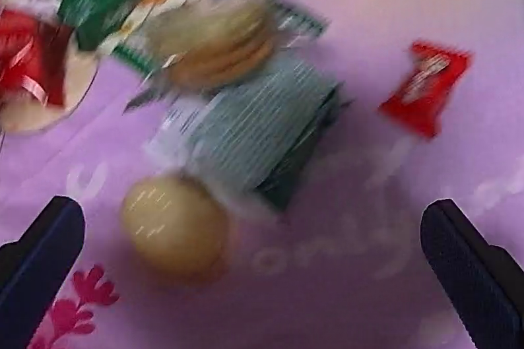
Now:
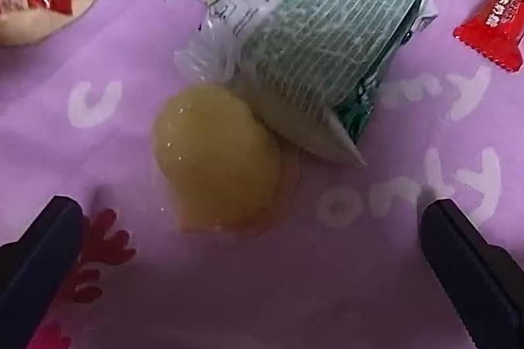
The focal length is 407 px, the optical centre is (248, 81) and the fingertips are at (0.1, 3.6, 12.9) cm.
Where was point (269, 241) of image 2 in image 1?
[218, 287]
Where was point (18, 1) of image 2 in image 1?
[21, 97]
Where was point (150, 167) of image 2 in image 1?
[129, 232]
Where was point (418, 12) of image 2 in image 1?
[333, 102]
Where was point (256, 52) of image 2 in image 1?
[197, 146]
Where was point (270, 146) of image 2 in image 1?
[217, 216]
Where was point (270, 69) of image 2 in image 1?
[207, 159]
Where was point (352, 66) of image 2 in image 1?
[269, 156]
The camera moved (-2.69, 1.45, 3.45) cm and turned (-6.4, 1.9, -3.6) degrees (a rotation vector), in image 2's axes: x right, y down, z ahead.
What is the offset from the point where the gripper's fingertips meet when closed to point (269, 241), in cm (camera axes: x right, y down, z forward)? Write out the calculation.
Match in image 1: (218, 287)
Lens distortion: too large to triangulate
Depth by eye ≈ 11.2 cm
Right of the camera ≈ 0.6 cm
Down from the camera ≈ 4.7 cm
From the fingertips = (right, down, depth) − fingertips = (0.6, 4.7, 11.2) − (0.1, 3.6, 12.9) = (0.5, 1.1, -1.7) cm
Would closing now pinch that exact spot? yes
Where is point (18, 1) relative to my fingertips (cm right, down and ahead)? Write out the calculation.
Match in image 1: (21, 97)
Lens distortion: too large to triangulate
Depth by eye ≈ 16.0 cm
Right of the camera ≈ -10.4 cm
Down from the camera ≈ -3.6 cm
From the fingertips = (right, down, depth) − fingertips = (-10.4, -3.6, 16.0) − (0.1, 3.6, 12.9) = (-10.5, -7.2, 3.1) cm
Would closing now pinch that exact spot? no
